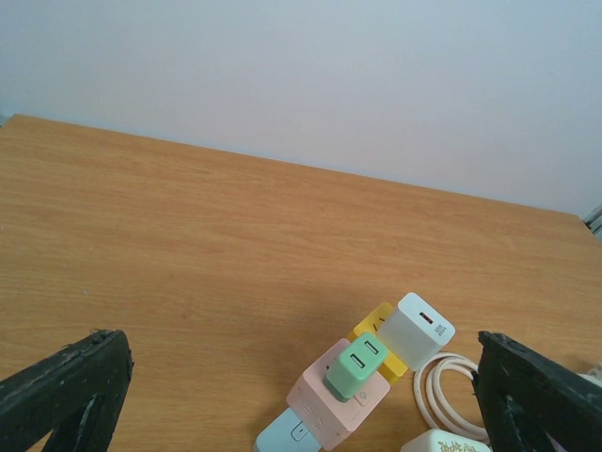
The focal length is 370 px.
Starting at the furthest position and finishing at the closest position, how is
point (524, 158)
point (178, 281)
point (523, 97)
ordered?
1. point (524, 158)
2. point (523, 97)
3. point (178, 281)

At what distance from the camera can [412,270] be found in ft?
1.80

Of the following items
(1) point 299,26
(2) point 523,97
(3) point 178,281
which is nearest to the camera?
(3) point 178,281

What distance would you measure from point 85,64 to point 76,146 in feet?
0.39

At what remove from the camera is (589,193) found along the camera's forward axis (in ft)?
2.52

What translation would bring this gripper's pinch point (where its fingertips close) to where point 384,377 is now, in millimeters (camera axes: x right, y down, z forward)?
(79, 107, 241)

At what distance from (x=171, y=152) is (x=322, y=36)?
0.967 feet

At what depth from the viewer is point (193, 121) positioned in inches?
23.69

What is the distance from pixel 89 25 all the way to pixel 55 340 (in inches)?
15.96

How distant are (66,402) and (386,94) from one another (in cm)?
59.6

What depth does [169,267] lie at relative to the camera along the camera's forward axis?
17.53 inches

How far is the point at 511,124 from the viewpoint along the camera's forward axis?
637mm

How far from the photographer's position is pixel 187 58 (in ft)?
1.74

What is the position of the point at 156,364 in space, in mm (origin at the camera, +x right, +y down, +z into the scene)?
(-140, 140, 362)

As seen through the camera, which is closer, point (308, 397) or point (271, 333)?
point (308, 397)

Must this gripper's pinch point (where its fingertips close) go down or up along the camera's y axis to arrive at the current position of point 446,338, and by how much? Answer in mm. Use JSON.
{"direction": "down", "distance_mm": 62}

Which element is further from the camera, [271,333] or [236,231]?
[236,231]

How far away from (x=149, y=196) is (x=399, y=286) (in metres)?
0.38

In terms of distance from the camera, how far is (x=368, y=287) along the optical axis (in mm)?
505

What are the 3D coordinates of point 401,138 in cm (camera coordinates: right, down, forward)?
(18.1, -14.8, 64.5)

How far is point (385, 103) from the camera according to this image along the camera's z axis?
0.60 m

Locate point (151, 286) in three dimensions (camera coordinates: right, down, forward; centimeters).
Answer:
(-16.8, 7.3, 42.1)

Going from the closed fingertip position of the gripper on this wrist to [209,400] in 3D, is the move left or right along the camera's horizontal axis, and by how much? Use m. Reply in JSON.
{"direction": "left", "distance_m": 0.086}

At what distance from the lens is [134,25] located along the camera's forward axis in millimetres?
494

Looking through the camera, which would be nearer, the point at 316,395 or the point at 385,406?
the point at 316,395

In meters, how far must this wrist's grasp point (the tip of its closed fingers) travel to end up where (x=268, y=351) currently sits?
0.33
